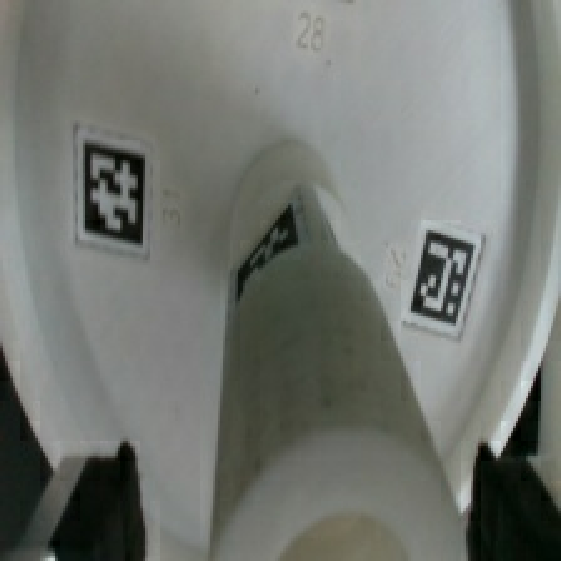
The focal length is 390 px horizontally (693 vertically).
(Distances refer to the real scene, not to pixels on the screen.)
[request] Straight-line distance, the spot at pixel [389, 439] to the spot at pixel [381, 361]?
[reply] 1.3 cm.
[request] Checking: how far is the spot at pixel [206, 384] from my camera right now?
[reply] 16.5 cm.
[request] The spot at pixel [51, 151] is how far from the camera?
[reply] 13.8 cm.
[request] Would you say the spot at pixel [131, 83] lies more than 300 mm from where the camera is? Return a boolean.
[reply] False
